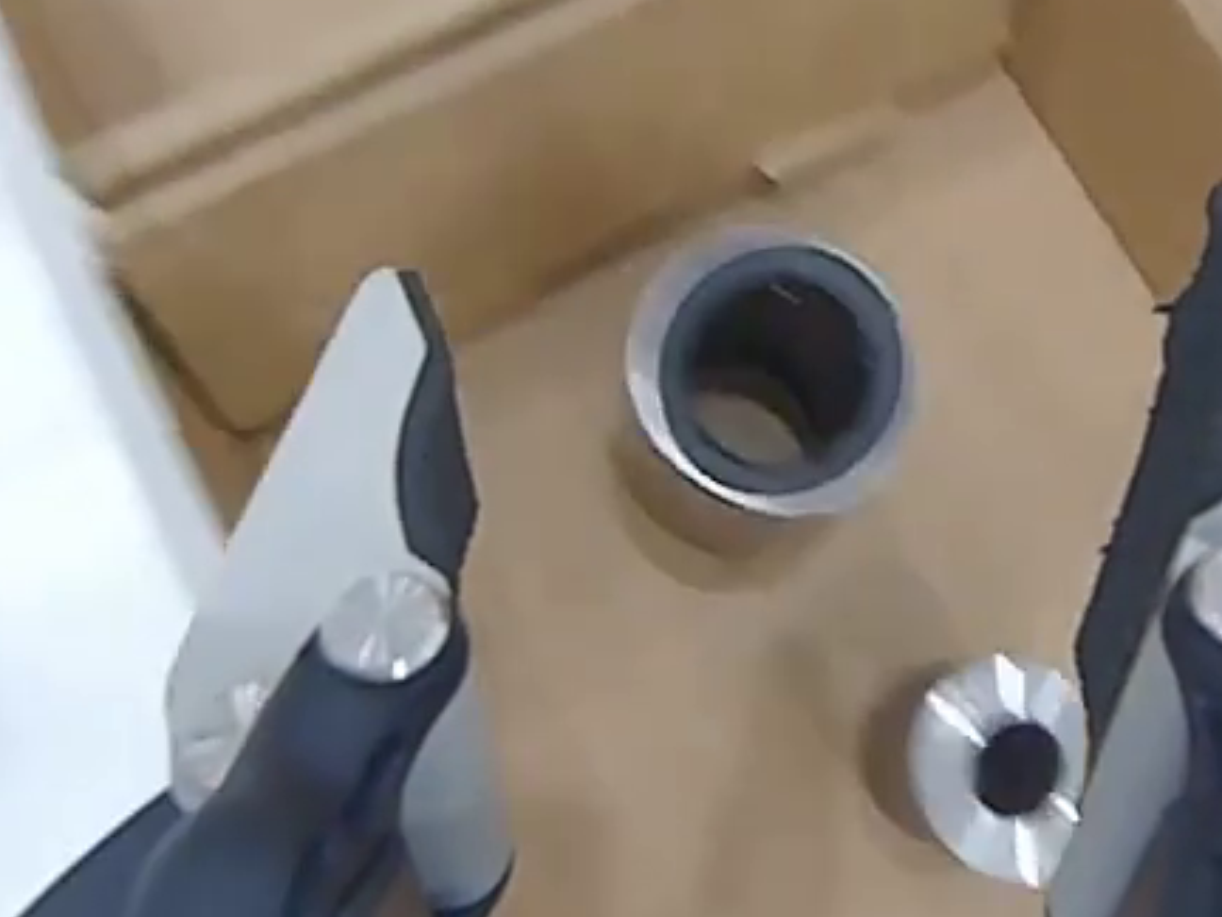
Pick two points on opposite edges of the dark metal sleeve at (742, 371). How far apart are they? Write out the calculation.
Physical size ≈ 4.9 cm
Edge pixels: (623, 356), (907, 392)
Apparent size = sqrt((907 - 623)^2 + (392 - 356)^2) = 286 px
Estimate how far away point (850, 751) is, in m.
0.281
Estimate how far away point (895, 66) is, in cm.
30.3
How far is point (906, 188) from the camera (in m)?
0.315
